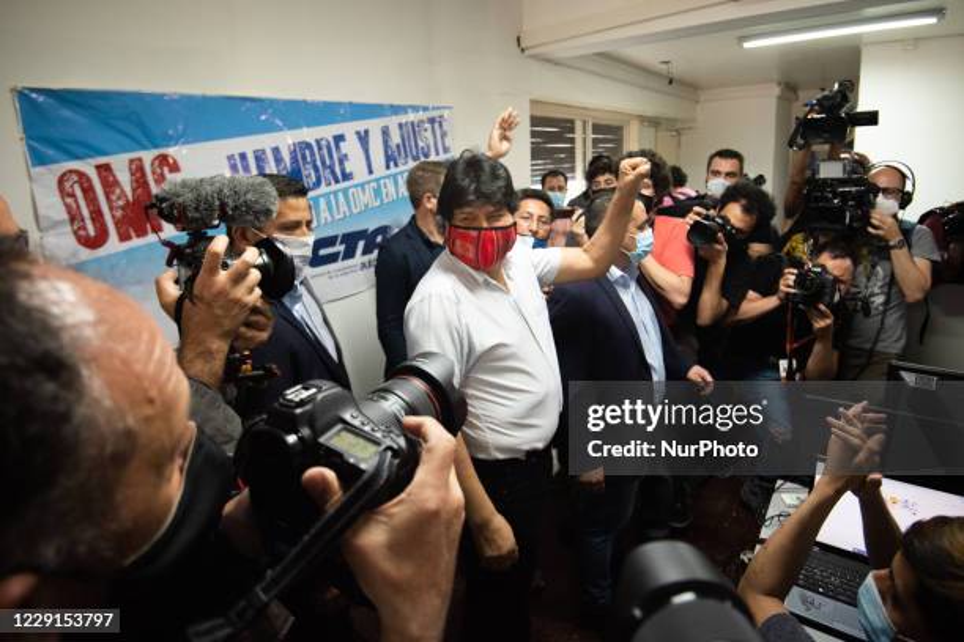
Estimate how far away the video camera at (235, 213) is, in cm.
104.0
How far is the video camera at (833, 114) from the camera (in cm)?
218.4
